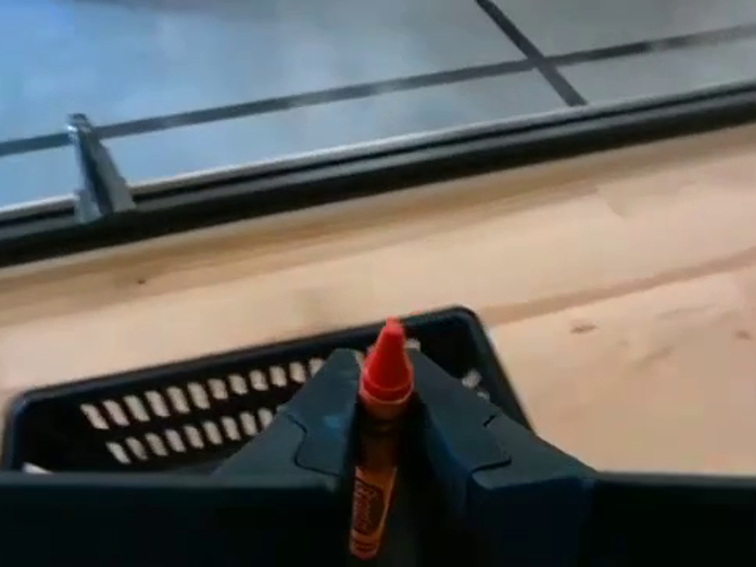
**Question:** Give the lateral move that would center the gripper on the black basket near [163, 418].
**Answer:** The TCP must translate sideways to align with the black basket, by 2.7 in left.

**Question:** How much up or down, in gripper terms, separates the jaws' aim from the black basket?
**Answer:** In the wrist camera image, the vertical offset of the black basket from the gripper's pointing line is 1.9 in down.

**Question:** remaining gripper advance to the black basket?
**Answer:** In the gripper's forward direction, the gap from the tips to the black basket measures 2.2 in.

